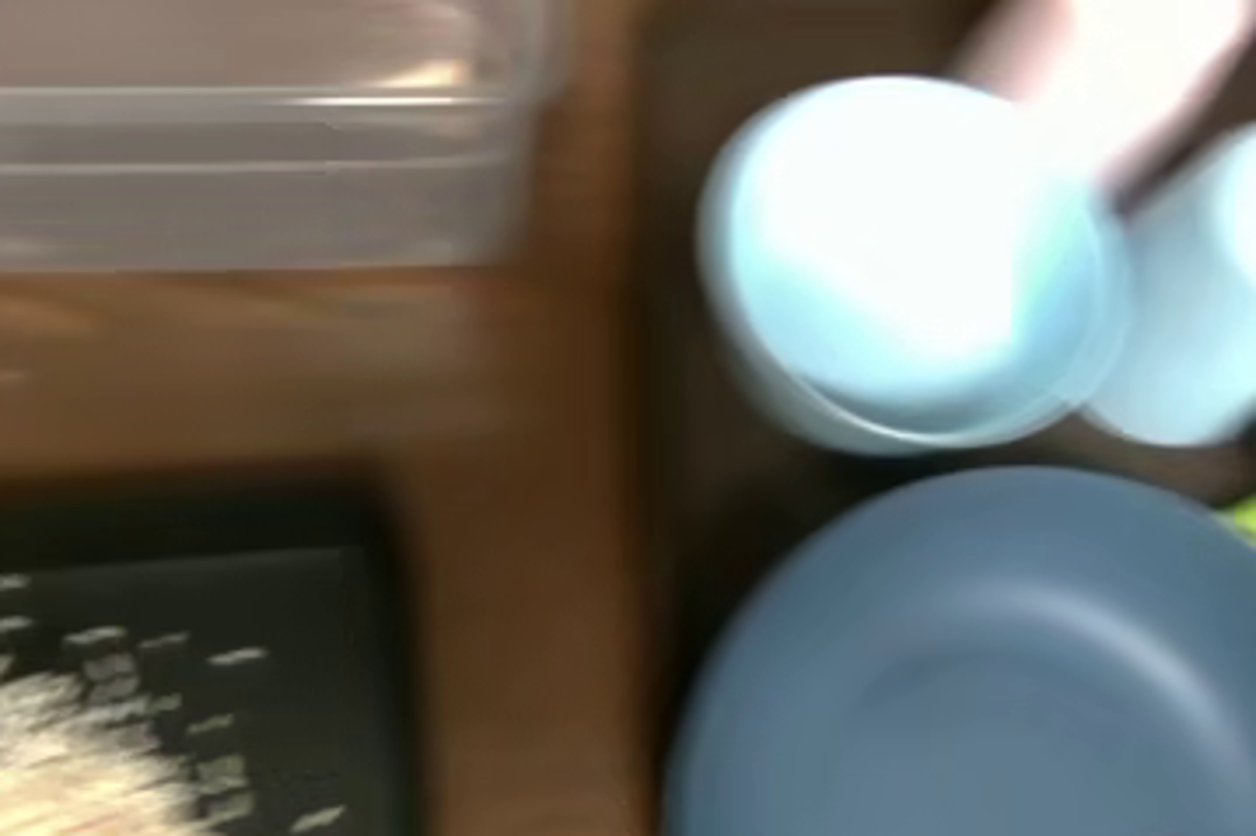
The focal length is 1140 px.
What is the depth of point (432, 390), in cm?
36.2
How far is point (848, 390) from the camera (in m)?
0.365
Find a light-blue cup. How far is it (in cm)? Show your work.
Location: (918, 281)
Edges: (703, 286), (1117, 240)
Apparent span = √((1117 − 703)² + (286 − 240)²) = 417 px
Physical span ≈ 12.1 cm
Distance = focal length × physical span / apparent span = 1140 × 12.1 / 417 = 33.1 cm
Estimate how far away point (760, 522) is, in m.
0.351
